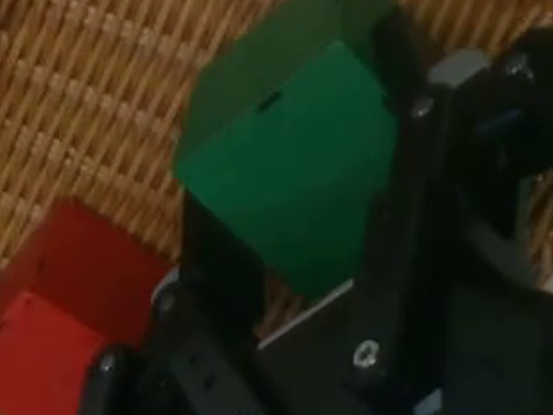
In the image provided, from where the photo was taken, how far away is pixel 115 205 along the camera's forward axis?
339 millimetres

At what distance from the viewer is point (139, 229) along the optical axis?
0.344 metres

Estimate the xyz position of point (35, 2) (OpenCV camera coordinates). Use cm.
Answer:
(-6.8, -5.7, 30.6)

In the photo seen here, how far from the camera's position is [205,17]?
0.993 ft

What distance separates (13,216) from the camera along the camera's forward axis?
13.60 inches

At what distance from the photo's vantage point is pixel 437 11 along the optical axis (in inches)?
11.78

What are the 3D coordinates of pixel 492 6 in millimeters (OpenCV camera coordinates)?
(56, -52, 298)

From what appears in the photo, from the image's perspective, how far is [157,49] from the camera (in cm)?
31.0

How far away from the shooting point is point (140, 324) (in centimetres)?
31.3

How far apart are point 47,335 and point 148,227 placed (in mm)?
58

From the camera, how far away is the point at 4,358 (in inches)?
12.00

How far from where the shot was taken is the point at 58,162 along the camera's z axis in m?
0.332

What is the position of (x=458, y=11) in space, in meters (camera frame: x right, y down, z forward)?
(0.047, -0.051, 0.299)
